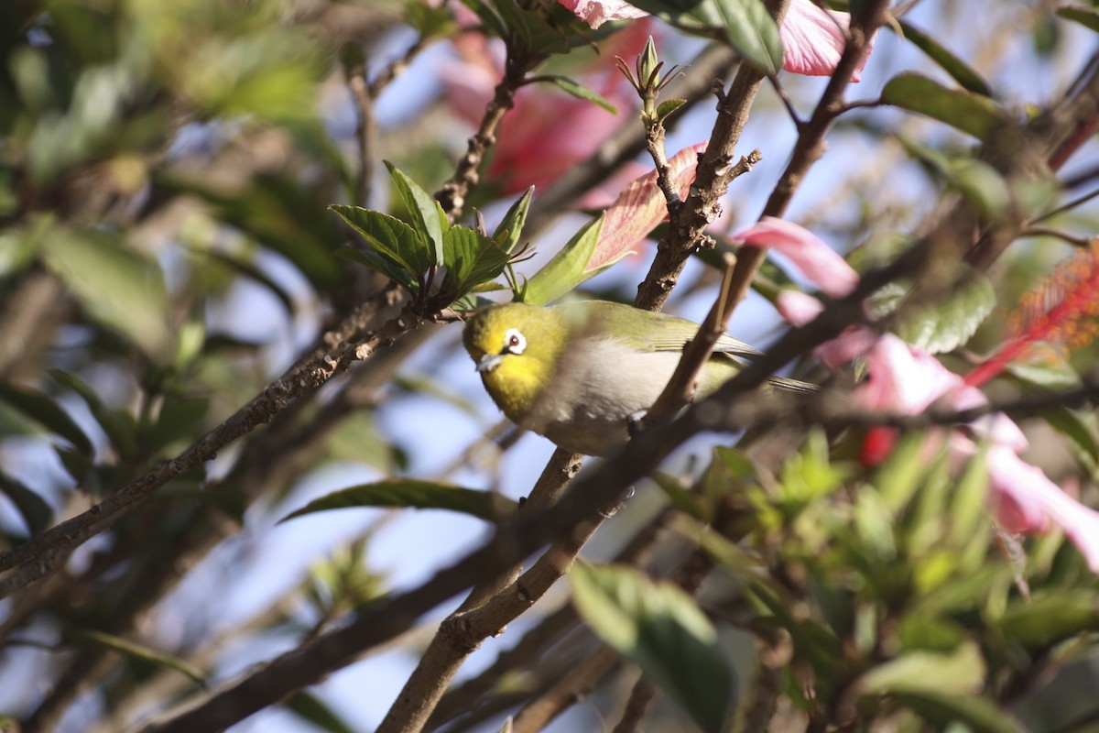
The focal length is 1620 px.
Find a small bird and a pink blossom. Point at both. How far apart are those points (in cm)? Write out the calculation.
Small bird: at (588, 367), depth: about 51.1 cm
Pink blossom: at (538, 111), depth: about 59.3 cm
Offset in the image plane: about 9.5 cm
Depth offset = 59.3 - 51.1 = 8.2 cm
Total distance = sqrt(offset in the image plane^2 + depth offset^2) = sqrt(9.5^2 + 8.2^2) = 12.5 cm
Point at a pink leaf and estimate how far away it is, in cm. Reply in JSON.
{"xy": [641, 209], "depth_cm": 43.3}
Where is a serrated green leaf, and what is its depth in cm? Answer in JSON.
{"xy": [416, 500], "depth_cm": 46.7}
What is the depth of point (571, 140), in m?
0.59
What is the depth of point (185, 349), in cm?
54.8
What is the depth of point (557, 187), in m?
0.58
